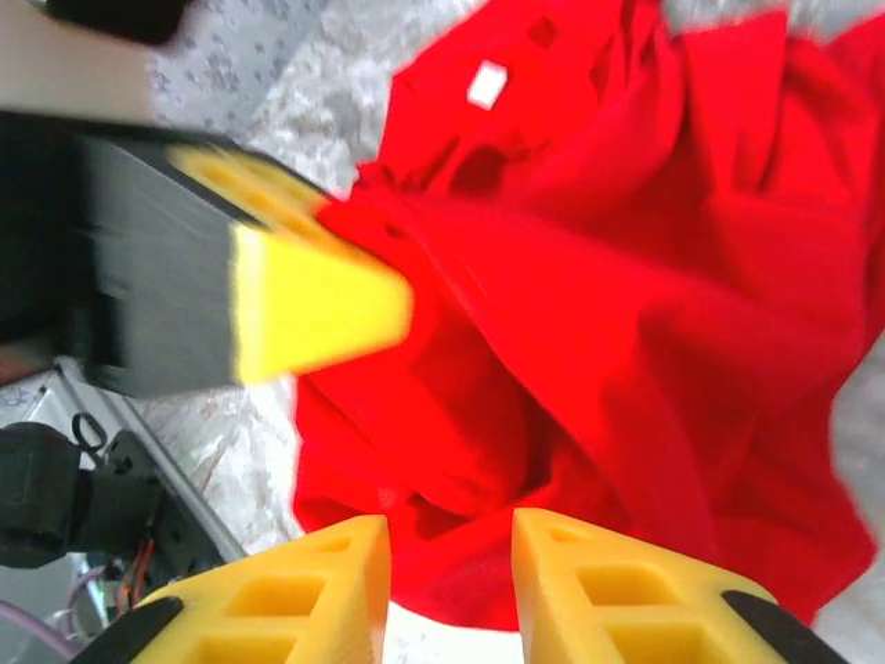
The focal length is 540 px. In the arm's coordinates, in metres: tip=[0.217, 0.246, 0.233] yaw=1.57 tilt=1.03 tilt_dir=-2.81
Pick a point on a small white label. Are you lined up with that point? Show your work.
Small white label: pixel (490, 79)
Going straight down, the gripper lands at: (663, 592)
Offset right in the image ~ -0.053 m
Offset up in the image ~ 0.381 m
Image right, in the arm's axes = (cos(yaw), sin(yaw)) = (cos(1.57), sin(1.57)) = (0.001, 1.000)
Image up, in the arm's axes = (-sin(yaw), cos(yaw)) = (-1.000, 0.001)
Move = offset right * image right + offset up * image up = -0.053 * (0.001, 1.000) + 0.381 * (-1.000, 0.001) = (-0.381, -0.053) m
Goal = tip + move = (0.217, 0.246) + (-0.381, -0.053) = (-0.164, 0.193) m
Distance to move = sqrt((-0.381)**2 + (-0.053)**2) = 0.385 m
Lined up (within 0.02 m)? 0.385 >= 0.02, so no
